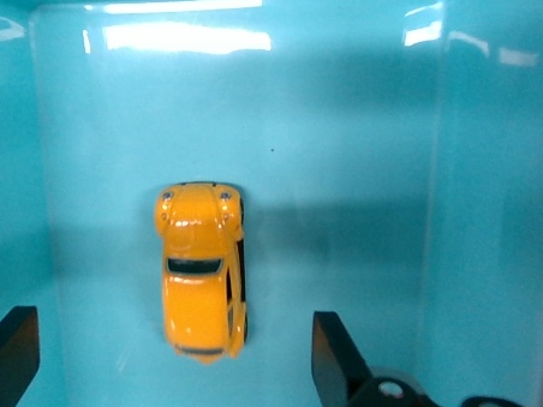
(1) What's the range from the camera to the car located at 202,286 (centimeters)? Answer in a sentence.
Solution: Seen from the camera, the car located at 202,286 lies at a depth of 23.7cm.
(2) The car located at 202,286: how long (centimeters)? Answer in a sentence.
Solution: The maximum extent of the car located at 202,286 is roughly 9.9cm.
